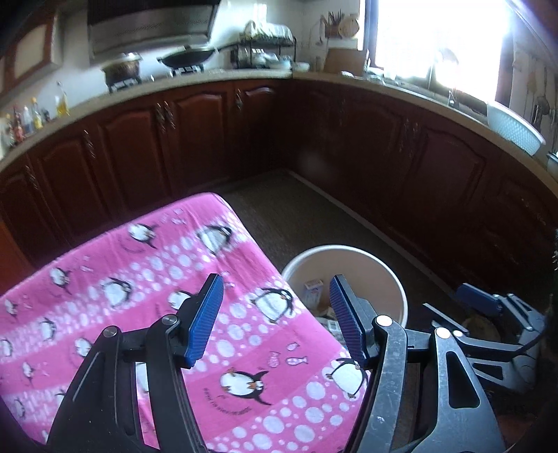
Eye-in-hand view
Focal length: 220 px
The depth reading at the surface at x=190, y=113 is 94.8 cm.
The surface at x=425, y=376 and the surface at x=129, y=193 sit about 129.3 cm from each other.
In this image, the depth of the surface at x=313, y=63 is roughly 148.9 cm.
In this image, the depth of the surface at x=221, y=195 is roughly 140.1 cm.
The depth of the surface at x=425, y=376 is 5.2 cm.
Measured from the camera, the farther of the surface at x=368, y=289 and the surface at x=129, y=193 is the surface at x=129, y=193.
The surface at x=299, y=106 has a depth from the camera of 120.0 cm.
